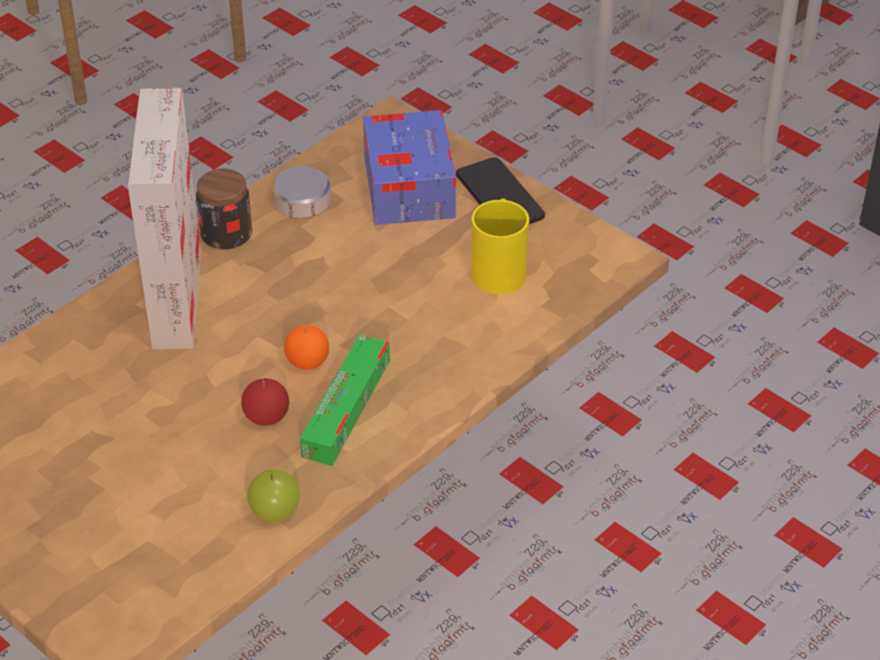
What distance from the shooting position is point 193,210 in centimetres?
265.7

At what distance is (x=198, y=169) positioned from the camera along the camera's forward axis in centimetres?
413.2

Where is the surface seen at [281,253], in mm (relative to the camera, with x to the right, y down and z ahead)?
(-227, -109, 2744)

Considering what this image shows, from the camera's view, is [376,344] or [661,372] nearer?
[376,344]

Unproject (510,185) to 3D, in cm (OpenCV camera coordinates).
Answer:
(10.4, -21.4, 284.0)

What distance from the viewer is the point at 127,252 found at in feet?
12.94

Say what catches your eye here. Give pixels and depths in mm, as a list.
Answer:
- can (301, 192): 2787 mm

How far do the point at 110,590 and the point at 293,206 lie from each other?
703 millimetres

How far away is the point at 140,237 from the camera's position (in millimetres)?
2463

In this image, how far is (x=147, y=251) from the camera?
8.136ft

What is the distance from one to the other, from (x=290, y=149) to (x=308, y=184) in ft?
4.59

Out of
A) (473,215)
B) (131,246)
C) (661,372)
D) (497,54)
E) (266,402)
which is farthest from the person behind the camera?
(497,54)

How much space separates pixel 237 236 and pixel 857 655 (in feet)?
4.26

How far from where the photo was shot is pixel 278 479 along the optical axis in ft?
7.74

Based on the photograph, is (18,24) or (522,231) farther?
(18,24)

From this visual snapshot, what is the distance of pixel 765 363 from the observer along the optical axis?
3.71 metres

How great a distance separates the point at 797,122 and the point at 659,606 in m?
1.40

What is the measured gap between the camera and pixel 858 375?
3.69 meters
